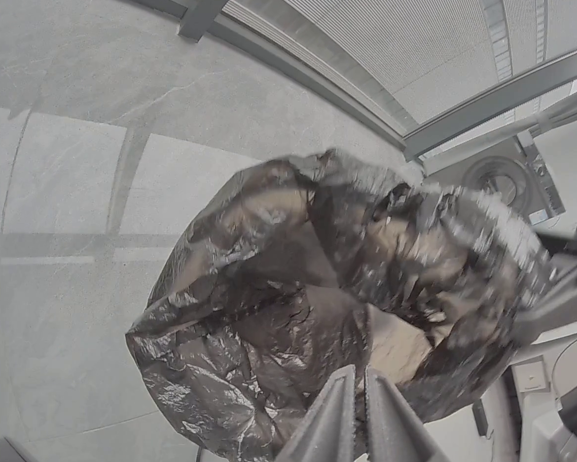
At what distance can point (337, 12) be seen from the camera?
67.4cm

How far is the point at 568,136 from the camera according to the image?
0.95 m

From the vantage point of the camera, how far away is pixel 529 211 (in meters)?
1.04

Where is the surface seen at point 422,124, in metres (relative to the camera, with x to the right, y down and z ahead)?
(0.761, -0.646, 1.302)

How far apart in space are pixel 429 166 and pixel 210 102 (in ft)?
5.12

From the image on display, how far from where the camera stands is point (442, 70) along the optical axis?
3.034ft

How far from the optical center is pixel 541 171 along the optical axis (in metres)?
0.97

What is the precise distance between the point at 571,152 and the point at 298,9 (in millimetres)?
1808

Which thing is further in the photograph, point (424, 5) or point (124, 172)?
point (424, 5)

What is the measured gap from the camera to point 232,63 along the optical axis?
665 mm

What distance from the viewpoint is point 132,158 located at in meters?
0.42

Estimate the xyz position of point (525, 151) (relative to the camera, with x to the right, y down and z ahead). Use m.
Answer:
(1.333, -0.486, 1.027)

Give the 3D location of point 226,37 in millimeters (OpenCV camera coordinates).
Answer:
(-212, -563, 665)

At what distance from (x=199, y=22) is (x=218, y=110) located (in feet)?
0.83

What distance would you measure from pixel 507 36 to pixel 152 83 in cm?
136.2

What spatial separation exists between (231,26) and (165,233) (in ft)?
2.11

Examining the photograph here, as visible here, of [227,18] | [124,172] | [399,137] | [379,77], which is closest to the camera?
[124,172]

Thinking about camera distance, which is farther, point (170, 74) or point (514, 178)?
point (514, 178)

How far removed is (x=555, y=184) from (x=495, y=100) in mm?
594

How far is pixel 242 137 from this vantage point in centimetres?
60.2

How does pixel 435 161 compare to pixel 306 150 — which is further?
pixel 435 161

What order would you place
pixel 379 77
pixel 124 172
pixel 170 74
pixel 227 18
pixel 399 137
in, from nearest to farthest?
pixel 124 172 → pixel 170 74 → pixel 227 18 → pixel 379 77 → pixel 399 137

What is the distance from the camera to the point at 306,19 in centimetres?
69.4
